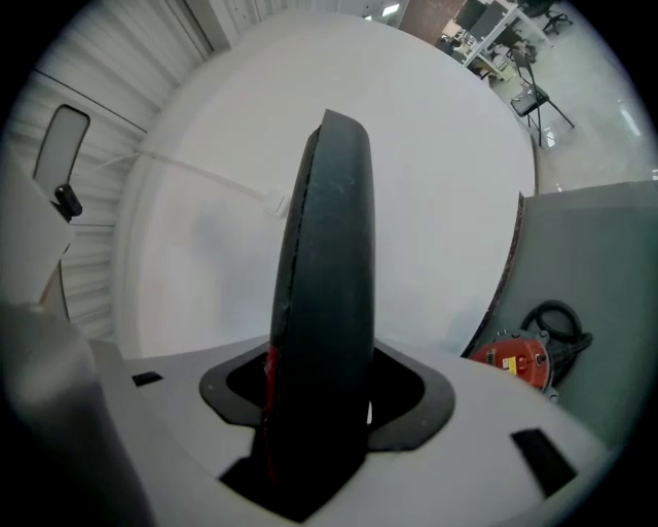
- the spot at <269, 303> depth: 61.7 cm
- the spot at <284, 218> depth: 58.4 cm
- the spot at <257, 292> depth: 61.2 cm
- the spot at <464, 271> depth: 63.0 cm
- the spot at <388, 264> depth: 61.3 cm
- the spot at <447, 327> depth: 65.5 cm
